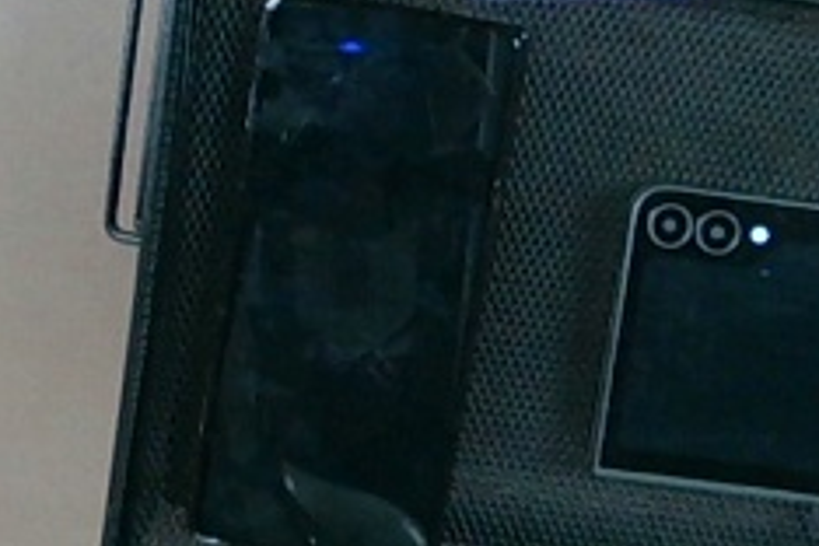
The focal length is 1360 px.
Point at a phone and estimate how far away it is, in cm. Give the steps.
Position in the image: (376, 99)
Opposite edges: (240, 264), (475, 300)
Size in the image = sqrt((475 - 240)^2 + (300 - 264)^2) = 238 px
Real size ≈ 6.6 cm
Depth = focal length * real size / size in the image = 1360 * 6.6 / 238 = 37.7 cm
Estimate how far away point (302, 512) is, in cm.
38.8
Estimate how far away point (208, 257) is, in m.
0.382
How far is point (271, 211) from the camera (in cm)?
37.6
